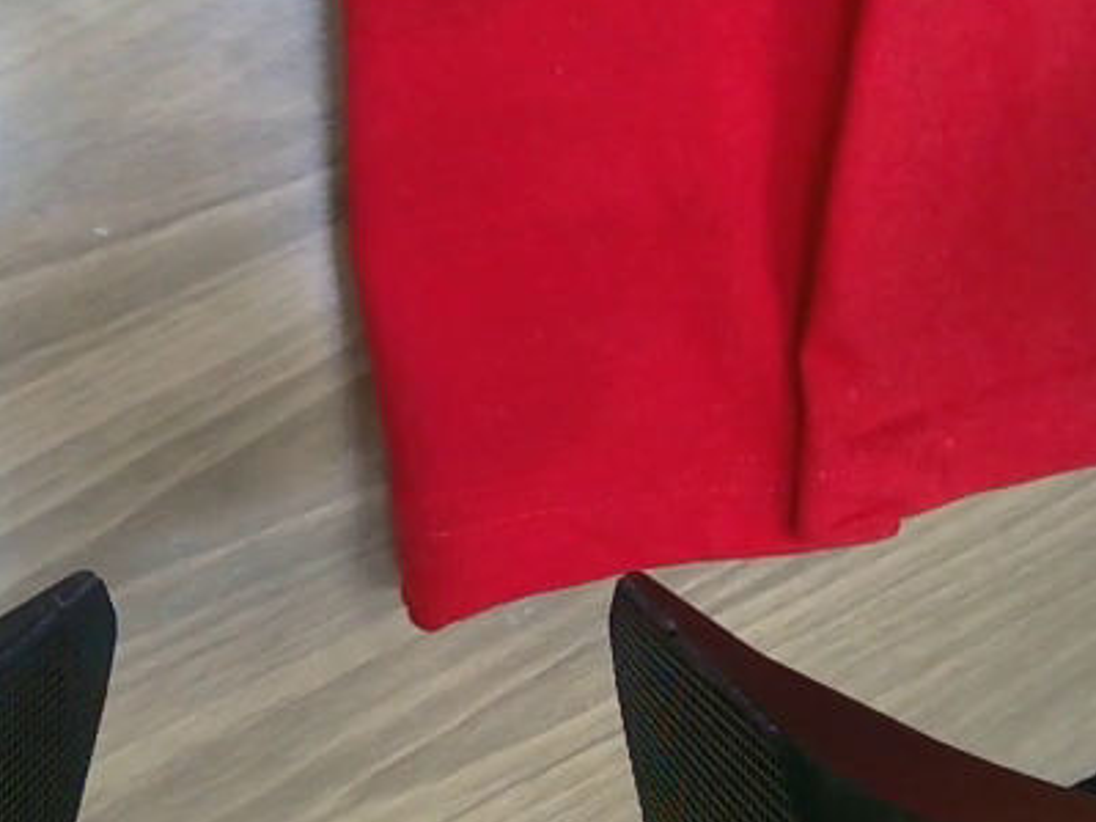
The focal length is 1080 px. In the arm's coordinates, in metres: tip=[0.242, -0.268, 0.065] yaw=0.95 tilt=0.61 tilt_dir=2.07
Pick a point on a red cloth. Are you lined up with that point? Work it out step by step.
Red cloth: pixel (726, 70)
Spot straight below the gripper: (284, 477)
Offset right in the image ≈ 0.080 m
Offset up in the image ≈ 0.069 m
Image right, in the arm's axes = (cos(yaw), sin(yaw)) = (cos(0.95), sin(0.95)) = (0.582, 0.813)
Image up, in the arm's axes = (-sin(yaw), cos(yaw)) = (-0.813, 0.582)
Move = offset right × image right + offset up × image up = 0.080 × (0.582, 0.813) + 0.069 × (-0.813, 0.582) = (-0.010, 0.105) m
New position = tip + move = (0.242, -0.268) + (-0.010, 0.105) = (0.232, -0.163) m
Length of the move = √((-0.010)² + 0.105²) = 0.105 m
Lined up (within 0.02 m)? 0.105 ≥ 0.02, so no
